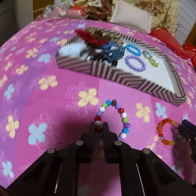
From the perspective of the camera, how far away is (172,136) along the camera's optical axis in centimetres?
14.1

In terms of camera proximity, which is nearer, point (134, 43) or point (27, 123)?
point (27, 123)

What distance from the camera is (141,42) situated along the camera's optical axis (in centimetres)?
27.8

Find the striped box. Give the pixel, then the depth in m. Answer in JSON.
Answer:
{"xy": [114, 75], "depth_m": 0.172}

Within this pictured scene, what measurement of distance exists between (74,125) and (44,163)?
0.284 ft

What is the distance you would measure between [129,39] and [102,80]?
234 mm

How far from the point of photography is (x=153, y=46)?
382 mm

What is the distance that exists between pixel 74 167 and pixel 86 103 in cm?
11.5

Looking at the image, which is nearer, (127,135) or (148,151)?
(148,151)

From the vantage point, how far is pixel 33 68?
0.598 feet

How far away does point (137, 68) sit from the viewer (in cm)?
21.6

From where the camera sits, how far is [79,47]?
160 millimetres

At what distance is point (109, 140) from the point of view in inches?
3.17

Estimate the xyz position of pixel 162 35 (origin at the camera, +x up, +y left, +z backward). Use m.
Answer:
(0.563, -0.559, -0.526)

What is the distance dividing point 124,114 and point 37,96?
0.160 metres

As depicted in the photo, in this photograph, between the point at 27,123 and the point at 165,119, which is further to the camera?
the point at 165,119

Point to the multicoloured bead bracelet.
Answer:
(123, 116)

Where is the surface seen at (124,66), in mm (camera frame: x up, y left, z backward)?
(80, -67, -218)

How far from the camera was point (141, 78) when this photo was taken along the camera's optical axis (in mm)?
157
